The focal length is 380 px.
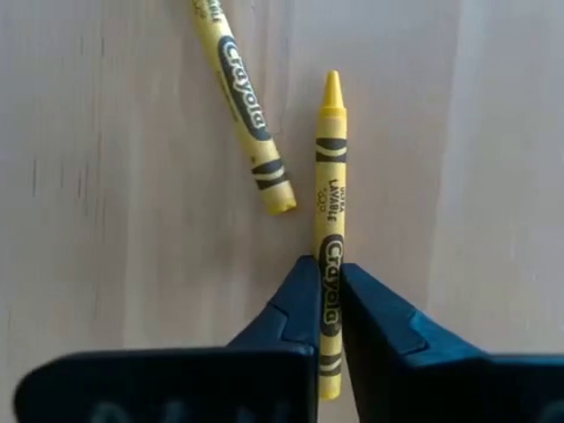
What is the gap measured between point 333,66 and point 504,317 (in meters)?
0.089

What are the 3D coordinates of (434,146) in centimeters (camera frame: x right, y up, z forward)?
(4.3, 1.9, 10.6)

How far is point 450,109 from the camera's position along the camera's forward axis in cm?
10.5

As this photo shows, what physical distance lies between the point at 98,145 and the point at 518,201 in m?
0.122

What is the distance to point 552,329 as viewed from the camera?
0.361ft

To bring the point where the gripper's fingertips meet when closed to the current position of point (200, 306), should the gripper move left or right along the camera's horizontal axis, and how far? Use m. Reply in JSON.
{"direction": "left", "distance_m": 0.041}

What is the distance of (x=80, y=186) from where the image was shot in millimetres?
114

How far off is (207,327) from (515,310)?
93 mm

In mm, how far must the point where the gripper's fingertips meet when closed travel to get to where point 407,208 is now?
28

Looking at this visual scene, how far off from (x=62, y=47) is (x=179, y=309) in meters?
0.082

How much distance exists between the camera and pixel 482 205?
10.7cm

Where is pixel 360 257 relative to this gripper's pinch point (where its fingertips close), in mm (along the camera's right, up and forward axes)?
(7, 5, 3)

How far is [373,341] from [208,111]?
0.076m

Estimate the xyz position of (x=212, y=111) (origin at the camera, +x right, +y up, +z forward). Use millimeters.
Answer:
(-20, 28, 109)

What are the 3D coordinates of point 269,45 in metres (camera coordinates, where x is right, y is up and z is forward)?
(-0.003, 0.046, 0.106)

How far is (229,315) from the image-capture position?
0.115m

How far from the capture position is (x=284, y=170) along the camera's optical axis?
0.109m

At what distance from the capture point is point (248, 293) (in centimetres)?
11.4

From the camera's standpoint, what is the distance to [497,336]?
0.365 feet

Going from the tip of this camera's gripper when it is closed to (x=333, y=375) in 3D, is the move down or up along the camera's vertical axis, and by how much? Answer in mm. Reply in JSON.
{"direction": "down", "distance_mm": 27}

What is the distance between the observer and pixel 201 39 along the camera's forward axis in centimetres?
10.3
